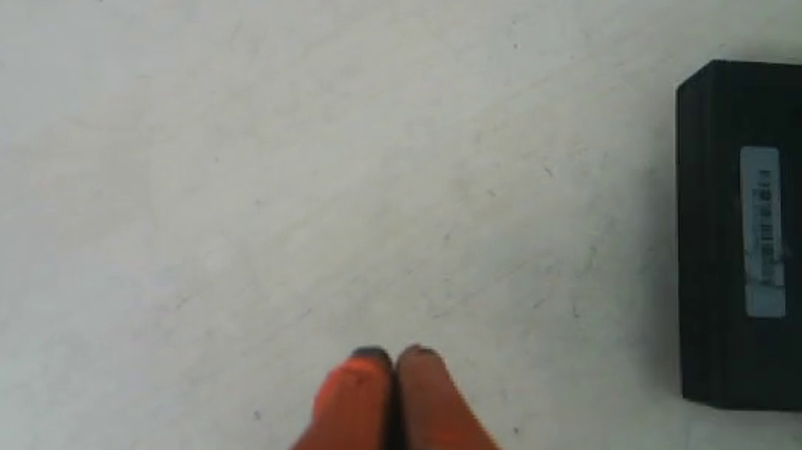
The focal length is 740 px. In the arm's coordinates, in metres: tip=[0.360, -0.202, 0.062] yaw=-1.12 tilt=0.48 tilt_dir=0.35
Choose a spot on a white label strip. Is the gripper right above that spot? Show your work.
White label strip: pixel (760, 160)
Where the gripper would land: (382, 362)
Offset right in the image ≈ 0.086 m
Offset up in the image ≈ 0.049 m
Image right, in the arm's axes = (cos(yaw), sin(yaw)) = (cos(-1.12), sin(-1.12)) = (0.436, -0.900)
Image up, in the arm's axes = (-sin(yaw), cos(yaw)) = (0.900, 0.436)
Move = offset right * image right + offset up * image up = 0.086 * (0.436, -0.900) + 0.049 * (0.900, 0.436) = (0.082, -0.056) m
New position = tip + move = (0.360, -0.202) + (0.082, -0.056) = (0.442, -0.258) m
Length of the move = sqrt(0.082^2 + (-0.056)^2) = 0.099 m
Lined up (within 0.02 m)? 0.099 >= 0.02, so no
